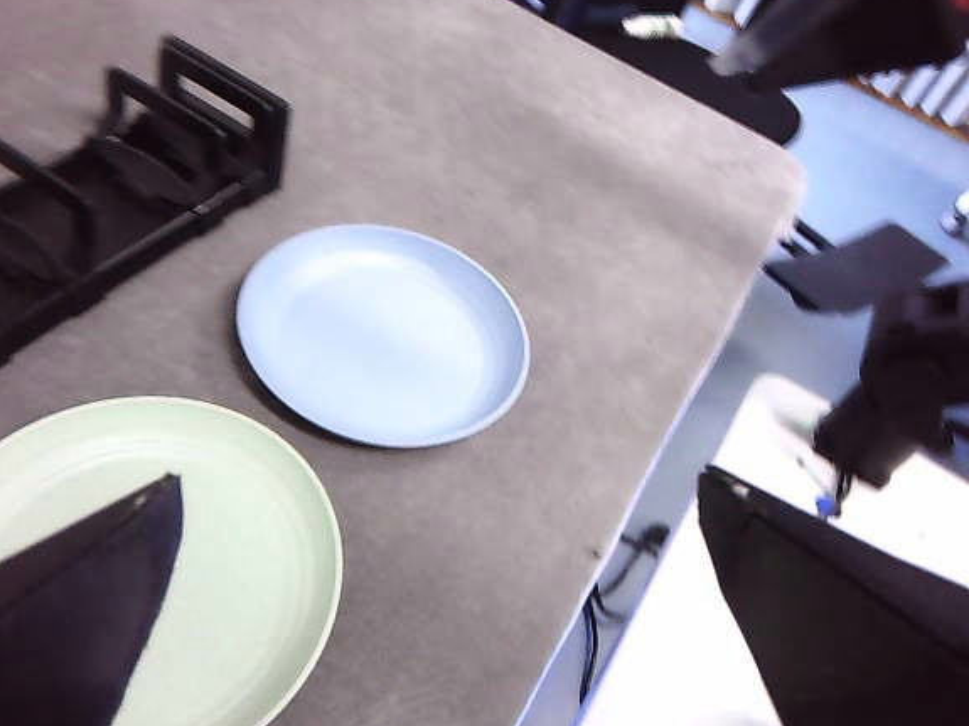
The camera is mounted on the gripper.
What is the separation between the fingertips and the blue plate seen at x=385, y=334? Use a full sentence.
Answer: Right now, the blue plate seen at x=385, y=334 is 411 millimeters from the gripper tips.
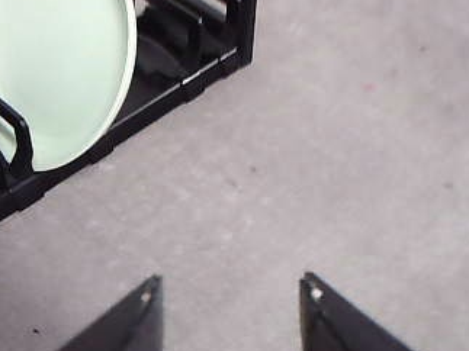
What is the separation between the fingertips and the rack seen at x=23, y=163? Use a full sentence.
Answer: Right now, the rack seen at x=23, y=163 is 412 millimeters from the gripper tips.
